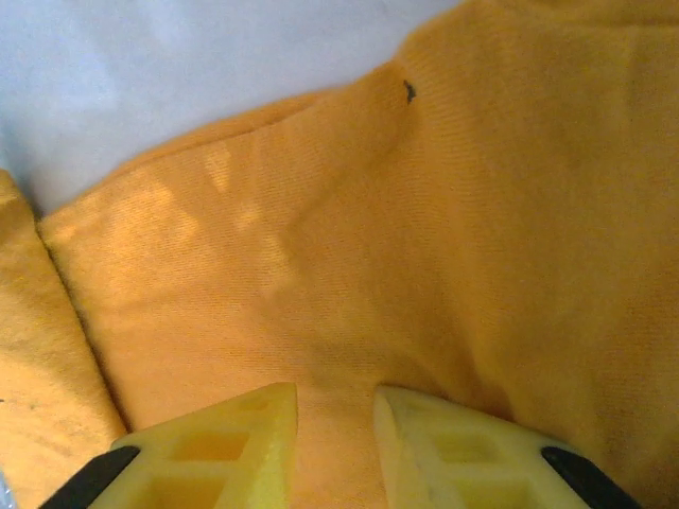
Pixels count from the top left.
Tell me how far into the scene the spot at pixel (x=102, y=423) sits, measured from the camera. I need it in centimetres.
Somewhere near 14.0cm.

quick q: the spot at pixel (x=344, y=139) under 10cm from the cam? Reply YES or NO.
YES

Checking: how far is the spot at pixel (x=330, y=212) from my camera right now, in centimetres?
Roughly 8.0cm.

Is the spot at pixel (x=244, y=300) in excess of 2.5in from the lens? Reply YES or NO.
YES

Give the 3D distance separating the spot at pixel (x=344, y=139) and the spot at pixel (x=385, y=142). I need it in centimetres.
approx 0.7cm

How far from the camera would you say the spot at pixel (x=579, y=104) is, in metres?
Looks like 0.057m.

